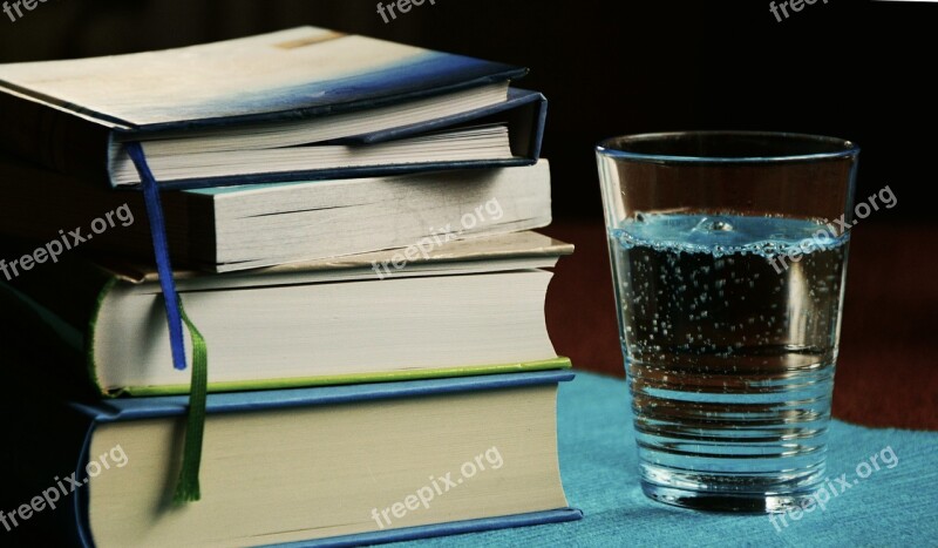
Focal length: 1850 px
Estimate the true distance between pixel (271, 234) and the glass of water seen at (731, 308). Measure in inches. About 5.6 inches
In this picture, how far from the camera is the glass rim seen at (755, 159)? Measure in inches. About 22.2 inches
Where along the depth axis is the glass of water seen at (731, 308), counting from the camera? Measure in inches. About 22.4 inches
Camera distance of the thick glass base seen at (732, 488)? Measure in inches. About 23.1 inches
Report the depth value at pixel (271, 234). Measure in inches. About 21.7 inches
